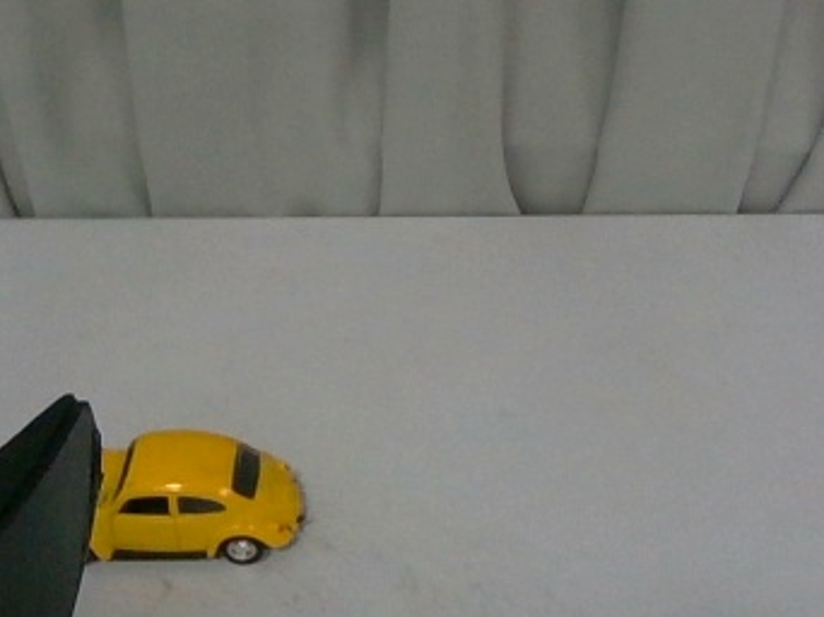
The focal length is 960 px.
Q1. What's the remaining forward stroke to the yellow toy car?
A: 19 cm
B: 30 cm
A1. A

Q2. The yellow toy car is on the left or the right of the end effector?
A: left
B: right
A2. A

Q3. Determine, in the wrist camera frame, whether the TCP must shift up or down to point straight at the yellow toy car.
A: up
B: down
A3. B

